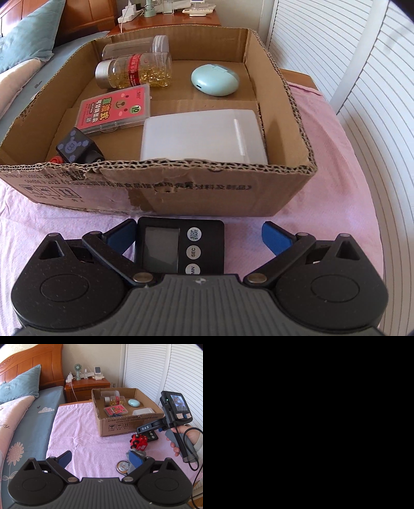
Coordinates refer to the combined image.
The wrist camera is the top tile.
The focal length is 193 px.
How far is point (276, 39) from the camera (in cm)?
79.1
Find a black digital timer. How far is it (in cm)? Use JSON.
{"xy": [181, 245], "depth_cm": 11.8}
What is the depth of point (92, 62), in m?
0.232
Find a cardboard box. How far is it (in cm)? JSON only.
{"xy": [181, 196], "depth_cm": 11.4}
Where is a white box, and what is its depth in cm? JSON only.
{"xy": [204, 137], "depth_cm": 12.8}
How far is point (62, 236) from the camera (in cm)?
14.4
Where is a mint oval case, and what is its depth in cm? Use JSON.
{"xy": [215, 80], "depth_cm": 19.7}
